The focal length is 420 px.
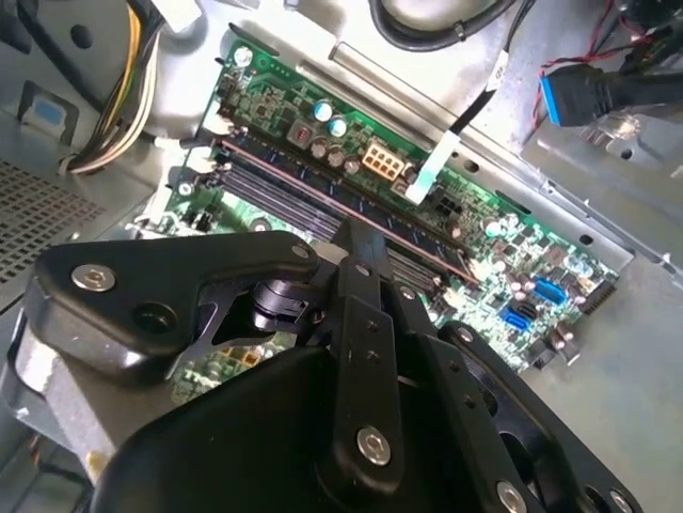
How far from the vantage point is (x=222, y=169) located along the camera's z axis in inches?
8.10

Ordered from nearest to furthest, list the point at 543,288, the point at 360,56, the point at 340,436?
the point at 340,436
the point at 360,56
the point at 543,288

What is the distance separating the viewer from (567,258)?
0.774 ft

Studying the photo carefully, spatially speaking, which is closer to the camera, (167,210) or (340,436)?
(340,436)

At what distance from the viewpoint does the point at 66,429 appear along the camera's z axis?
6.5 cm

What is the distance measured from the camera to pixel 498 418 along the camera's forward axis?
101 millimetres

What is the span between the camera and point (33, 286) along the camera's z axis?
0.214 feet

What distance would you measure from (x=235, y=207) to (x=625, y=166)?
0.175 meters

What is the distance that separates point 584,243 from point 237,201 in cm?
19.9

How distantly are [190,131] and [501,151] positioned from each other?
16.2cm

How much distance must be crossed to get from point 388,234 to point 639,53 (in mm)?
117

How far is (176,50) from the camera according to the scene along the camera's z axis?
198 mm

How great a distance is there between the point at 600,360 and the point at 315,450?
22.6 centimetres

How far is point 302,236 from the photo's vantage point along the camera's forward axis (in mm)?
229

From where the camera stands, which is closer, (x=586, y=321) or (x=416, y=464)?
(x=416, y=464)

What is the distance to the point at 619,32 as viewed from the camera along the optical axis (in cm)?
19.0

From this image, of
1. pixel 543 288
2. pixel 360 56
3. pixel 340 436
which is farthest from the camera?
pixel 543 288

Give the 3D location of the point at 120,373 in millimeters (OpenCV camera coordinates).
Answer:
(-34, 18, 65)

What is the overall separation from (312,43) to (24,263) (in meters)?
0.147

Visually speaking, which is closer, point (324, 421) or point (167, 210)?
point (324, 421)

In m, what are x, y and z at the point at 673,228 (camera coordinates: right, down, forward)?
(0.097, -0.008, 0.121)

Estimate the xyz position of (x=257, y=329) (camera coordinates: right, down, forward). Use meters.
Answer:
(-0.021, 0.019, 0.106)

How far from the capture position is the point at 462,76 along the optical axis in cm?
20.6
